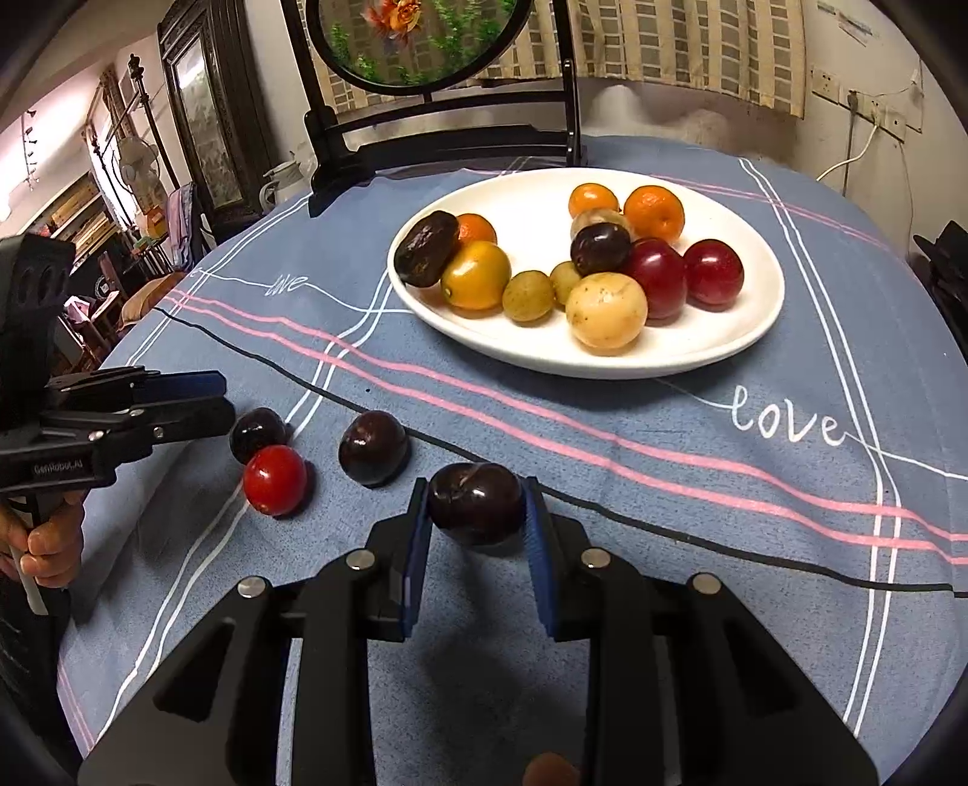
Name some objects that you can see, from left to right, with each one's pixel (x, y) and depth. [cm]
- red cherry tomato: [275, 478], 14.1 cm
- white pitcher: [285, 181], 79.8 cm
- small orange fruit: [472, 227], 21.2 cm
- white oval plate: [527, 211], 28.2 cm
- green olive: [529, 296], 18.1 cm
- green olive: [565, 276], 18.2 cm
- small orange fruit: [585, 196], 23.5 cm
- yellow potato: [608, 310], 15.2 cm
- small orange fruit: [652, 211], 20.7 cm

